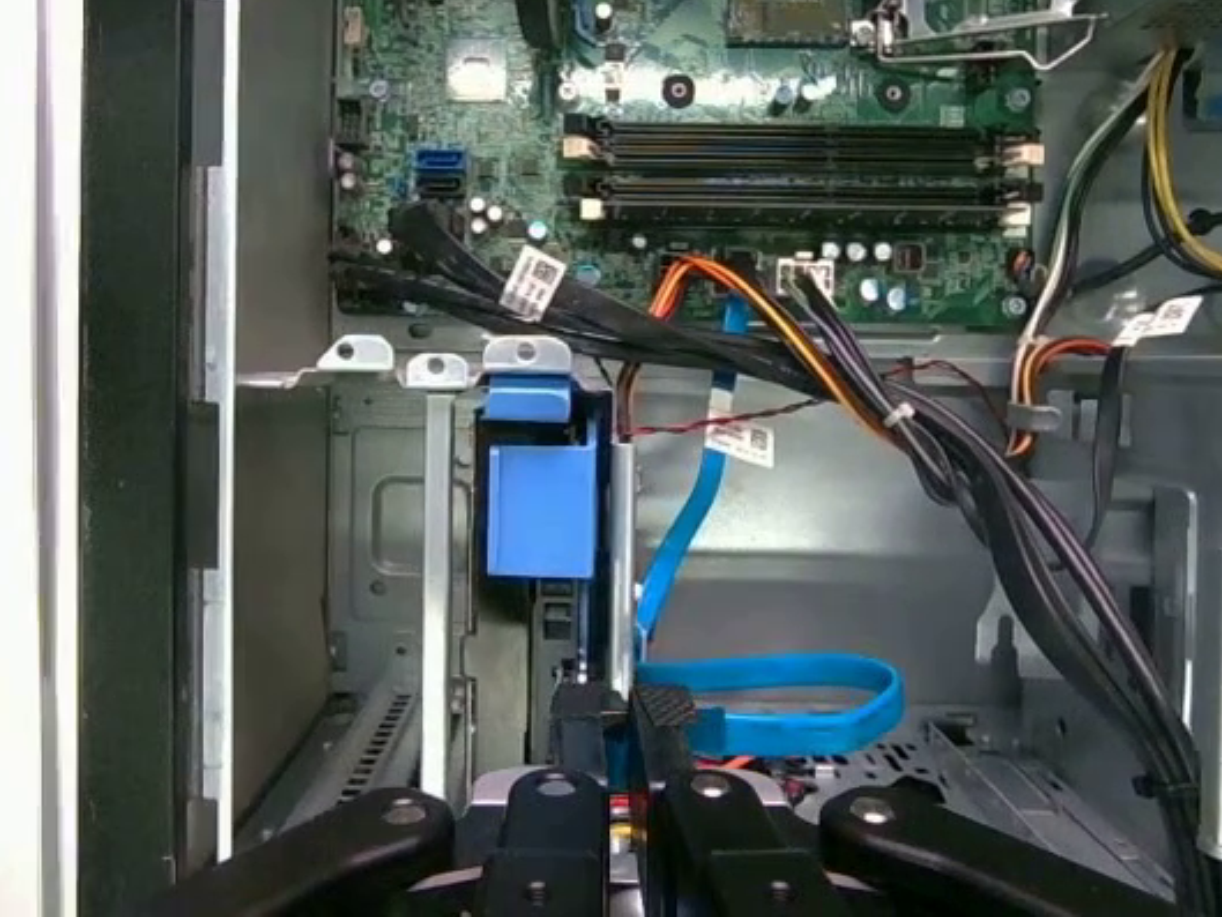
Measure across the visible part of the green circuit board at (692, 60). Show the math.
Actual span ≈ 24.1 cm
Edges: (341, 51), (1027, 70)
Span in pixels = √((1027 − 341)² + (70 − 51)²) = 686 px
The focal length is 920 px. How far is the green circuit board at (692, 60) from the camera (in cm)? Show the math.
Depth = focal length × actual span / span in pixels = 920 × 24.1 / 686 = 32.3 cm
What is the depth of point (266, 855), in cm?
9.8
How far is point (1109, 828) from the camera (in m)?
0.269
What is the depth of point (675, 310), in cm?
31.4
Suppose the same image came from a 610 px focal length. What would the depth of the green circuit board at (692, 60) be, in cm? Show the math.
Depth = focal length × actual span / span in pixels = 610 × 24.1 / 686 = 21.4 cm
